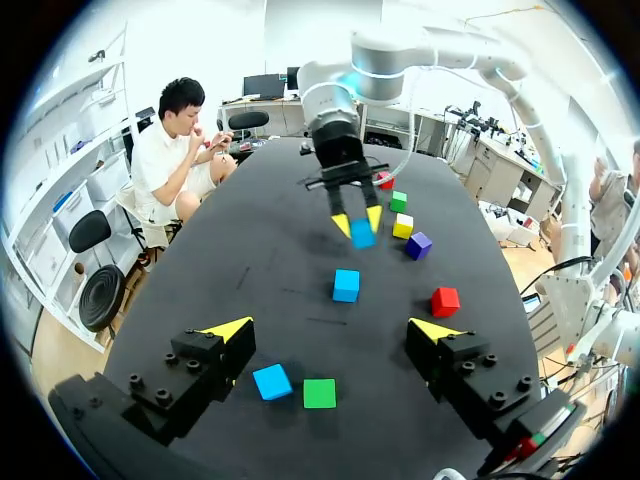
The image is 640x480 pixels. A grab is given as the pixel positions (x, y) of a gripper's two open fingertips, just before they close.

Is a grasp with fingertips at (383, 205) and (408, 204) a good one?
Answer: Yes

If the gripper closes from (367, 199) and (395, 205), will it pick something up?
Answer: No

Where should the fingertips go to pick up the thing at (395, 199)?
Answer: [[385, 202], [408, 208]]

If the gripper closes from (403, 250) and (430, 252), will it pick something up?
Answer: Yes

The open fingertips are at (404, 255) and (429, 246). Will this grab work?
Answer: Yes

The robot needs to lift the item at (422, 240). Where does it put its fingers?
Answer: [[405, 238], [429, 261]]

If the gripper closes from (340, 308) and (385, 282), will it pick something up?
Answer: No

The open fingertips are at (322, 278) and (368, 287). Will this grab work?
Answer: Yes

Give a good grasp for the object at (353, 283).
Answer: [[325, 287], [363, 291]]

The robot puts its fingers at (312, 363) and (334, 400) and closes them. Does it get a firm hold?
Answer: No

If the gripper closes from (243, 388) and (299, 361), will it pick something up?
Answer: Yes

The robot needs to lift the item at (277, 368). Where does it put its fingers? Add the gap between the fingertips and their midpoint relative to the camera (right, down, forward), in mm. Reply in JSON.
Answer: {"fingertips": [[265, 365], [288, 403]], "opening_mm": 49, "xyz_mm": [-57, 148, 183]}

